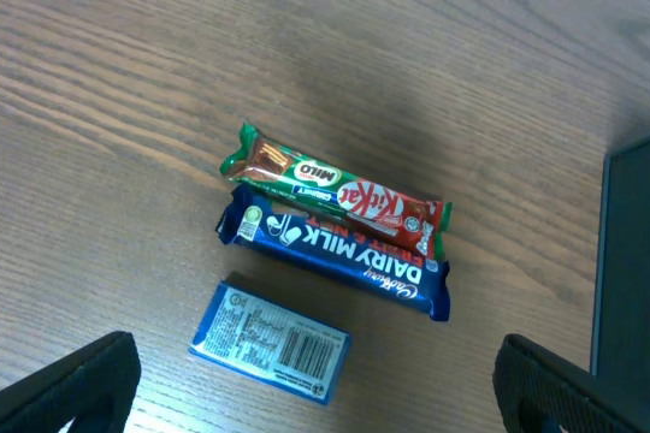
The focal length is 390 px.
Is it false or true that the KitKat bar seen at 405,220 lies on the side of the blue-wrapped chocolate bar seen at 266,226 opposite the right? Answer: false
If a bug swapped left and right in a detector, which object would it wrongly call the left one, the blue-wrapped chocolate bar seen at 266,226 or the KitKat bar seen at 405,220? Answer: the KitKat bar
